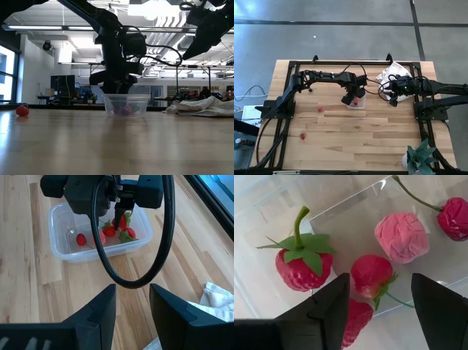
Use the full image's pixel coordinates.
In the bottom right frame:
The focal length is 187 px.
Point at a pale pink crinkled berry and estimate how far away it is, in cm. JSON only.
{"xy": [401, 236], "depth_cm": 10.3}
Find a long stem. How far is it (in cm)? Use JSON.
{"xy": [415, 197], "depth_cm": 11.7}
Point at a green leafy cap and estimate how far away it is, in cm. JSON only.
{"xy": [313, 262], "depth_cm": 10.1}
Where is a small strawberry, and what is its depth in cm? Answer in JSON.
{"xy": [371, 274], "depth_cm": 10.9}
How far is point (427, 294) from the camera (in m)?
0.09
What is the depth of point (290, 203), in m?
0.12
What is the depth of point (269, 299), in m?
0.14
